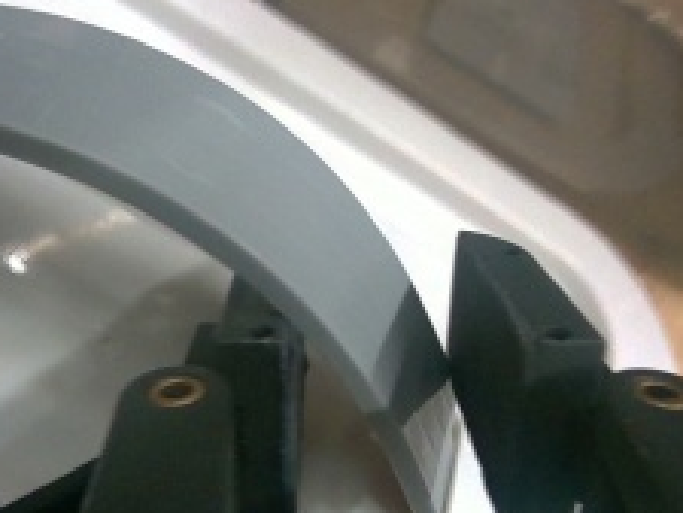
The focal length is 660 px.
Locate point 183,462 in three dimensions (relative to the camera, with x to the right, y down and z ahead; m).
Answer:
(-0.014, 0.019, 0.059)

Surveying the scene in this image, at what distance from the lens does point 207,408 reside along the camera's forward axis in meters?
0.067

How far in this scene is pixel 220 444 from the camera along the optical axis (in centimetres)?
6.2

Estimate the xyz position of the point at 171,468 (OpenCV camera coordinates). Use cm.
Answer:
(-1.5, 1.9, 5.8)

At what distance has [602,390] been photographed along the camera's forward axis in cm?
7.3

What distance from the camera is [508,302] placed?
82mm

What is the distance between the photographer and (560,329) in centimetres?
7.6

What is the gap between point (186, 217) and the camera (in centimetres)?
7.1

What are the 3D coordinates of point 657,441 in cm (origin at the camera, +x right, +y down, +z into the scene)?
(3.0, 1.8, 6.4)

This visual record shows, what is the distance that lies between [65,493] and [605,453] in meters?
0.055

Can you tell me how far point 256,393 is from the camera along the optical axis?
0.077 m

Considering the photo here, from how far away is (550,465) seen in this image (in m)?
0.079

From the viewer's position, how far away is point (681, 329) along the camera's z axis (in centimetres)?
19.8
